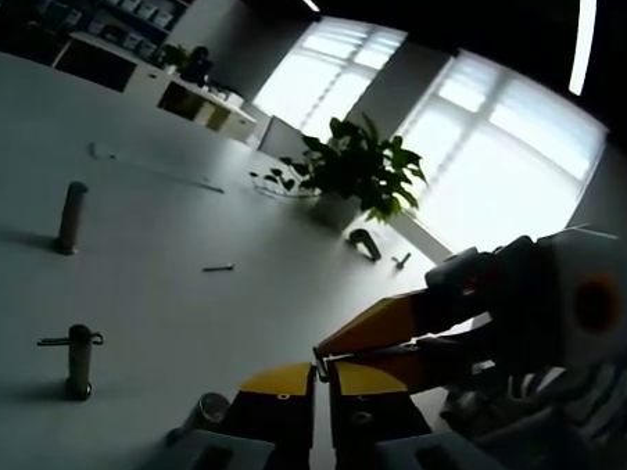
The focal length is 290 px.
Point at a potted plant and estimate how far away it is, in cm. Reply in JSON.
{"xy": [359, 172], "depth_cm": 85.9}
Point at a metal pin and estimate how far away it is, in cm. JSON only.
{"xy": [67, 239], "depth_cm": 19.1}
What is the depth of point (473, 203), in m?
2.272
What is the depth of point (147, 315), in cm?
21.8
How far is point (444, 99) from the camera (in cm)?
250.3
